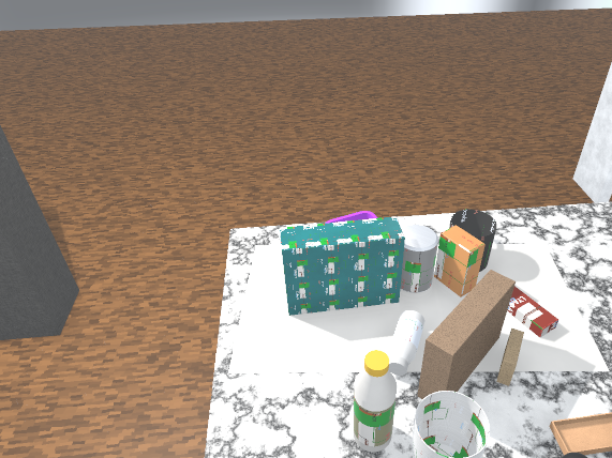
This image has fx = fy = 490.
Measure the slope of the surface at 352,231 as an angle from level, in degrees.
0

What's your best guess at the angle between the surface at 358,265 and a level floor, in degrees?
90

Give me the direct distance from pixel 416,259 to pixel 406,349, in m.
0.168

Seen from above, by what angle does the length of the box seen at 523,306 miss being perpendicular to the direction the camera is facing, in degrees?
61

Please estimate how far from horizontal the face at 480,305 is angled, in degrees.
0

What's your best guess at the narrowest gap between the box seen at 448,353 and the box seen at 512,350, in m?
0.018

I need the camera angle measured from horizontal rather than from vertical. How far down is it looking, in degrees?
38

